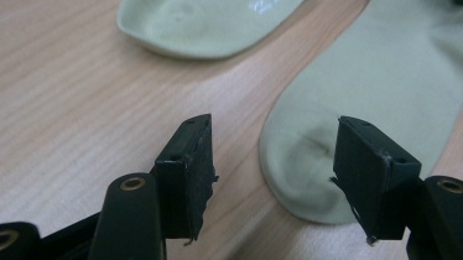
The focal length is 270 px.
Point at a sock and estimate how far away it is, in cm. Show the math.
Location: (395, 76)
Opposite edges: (315, 60), (442, 148)
Apparent span = sqrt((442 - 315)^2 + (148 - 60)^2) = 155 px
Physical span ≈ 7.9 cm
Distance = focal length * physical span / apparent span = 270 * 7.9 / 155 = 13.8 cm
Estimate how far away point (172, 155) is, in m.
0.071
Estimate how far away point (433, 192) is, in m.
0.063
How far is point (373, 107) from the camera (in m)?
0.140
